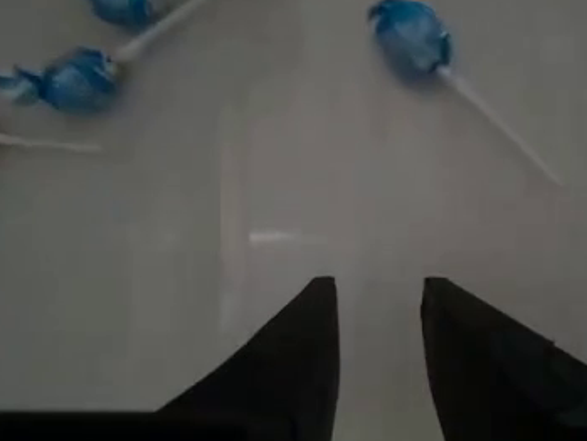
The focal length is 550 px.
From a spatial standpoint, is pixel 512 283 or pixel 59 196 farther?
pixel 59 196

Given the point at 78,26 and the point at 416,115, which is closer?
the point at 416,115

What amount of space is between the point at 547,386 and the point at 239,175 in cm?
14.3

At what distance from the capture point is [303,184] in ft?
0.61

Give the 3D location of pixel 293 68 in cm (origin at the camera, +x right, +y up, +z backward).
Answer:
(0.0, 5.4, -19.3)

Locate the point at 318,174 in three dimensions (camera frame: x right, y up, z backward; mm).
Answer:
(9, 16, -186)

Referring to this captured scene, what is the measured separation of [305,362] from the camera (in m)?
0.07

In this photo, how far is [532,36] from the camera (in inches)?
6.94

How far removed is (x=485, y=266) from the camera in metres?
0.17

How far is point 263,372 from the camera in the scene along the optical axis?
0.07 metres

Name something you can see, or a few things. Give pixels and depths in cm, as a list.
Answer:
- candy (412, 36): 16.7 cm

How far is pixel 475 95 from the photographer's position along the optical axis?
0.18 m

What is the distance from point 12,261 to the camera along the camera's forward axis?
208 millimetres

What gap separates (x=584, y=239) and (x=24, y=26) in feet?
0.72

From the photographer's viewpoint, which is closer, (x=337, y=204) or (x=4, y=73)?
(x=337, y=204)

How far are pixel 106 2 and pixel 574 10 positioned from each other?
16.1 cm

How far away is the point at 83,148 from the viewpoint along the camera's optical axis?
8.16 inches

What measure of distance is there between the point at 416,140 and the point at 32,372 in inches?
6.18
